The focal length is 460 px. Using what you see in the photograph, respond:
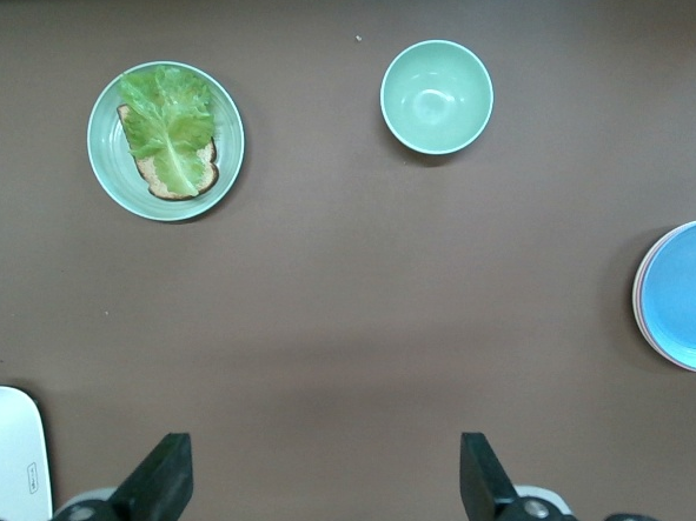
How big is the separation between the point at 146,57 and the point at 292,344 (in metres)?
0.425

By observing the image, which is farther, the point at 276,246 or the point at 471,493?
the point at 276,246

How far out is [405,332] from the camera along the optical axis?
610 millimetres

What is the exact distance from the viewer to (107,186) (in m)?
0.593

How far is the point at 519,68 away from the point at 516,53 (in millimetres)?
20

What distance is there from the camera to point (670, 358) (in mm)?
567

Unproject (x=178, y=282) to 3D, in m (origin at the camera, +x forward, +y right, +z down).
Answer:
(0.616, -0.228, 0.030)

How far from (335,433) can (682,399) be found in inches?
18.82

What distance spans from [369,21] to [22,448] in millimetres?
708

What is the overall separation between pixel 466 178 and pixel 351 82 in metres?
0.196

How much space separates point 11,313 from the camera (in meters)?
0.623

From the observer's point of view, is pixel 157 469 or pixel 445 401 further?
pixel 445 401

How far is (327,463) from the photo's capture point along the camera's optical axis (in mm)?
621

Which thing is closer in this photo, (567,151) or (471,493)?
(471,493)

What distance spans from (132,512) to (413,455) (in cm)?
56.4

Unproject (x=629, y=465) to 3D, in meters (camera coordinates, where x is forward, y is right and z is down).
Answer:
(0.611, 0.389, 0.283)

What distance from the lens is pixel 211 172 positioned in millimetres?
592

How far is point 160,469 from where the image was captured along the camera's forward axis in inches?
4.99

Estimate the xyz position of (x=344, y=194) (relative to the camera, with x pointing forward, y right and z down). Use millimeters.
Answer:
(605, -4, -87)

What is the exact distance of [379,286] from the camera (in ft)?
1.998

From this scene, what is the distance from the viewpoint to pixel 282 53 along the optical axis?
1.967 ft
